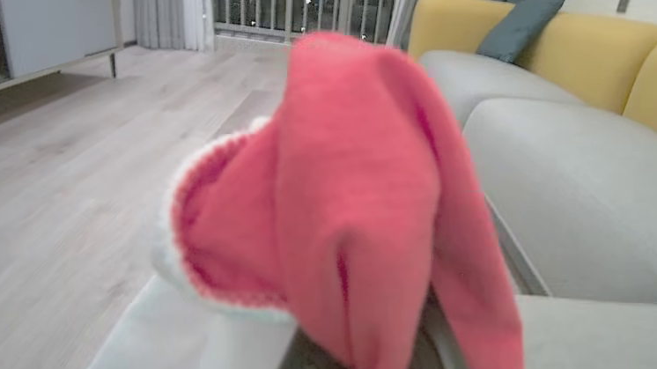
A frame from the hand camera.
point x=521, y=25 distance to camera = 2411 mm
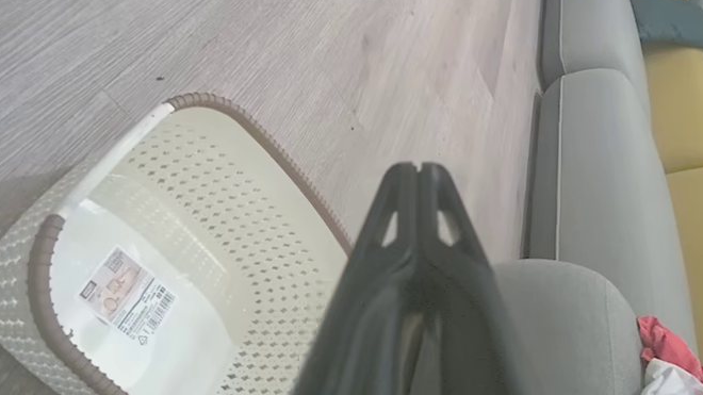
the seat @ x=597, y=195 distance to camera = 1381 mm
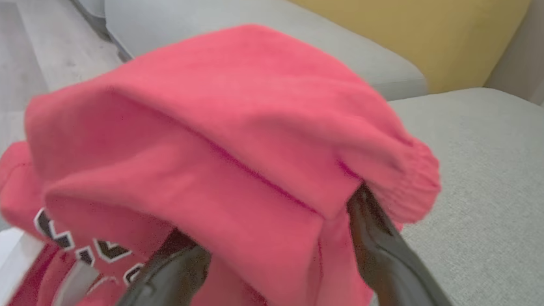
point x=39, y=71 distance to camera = 1180 mm
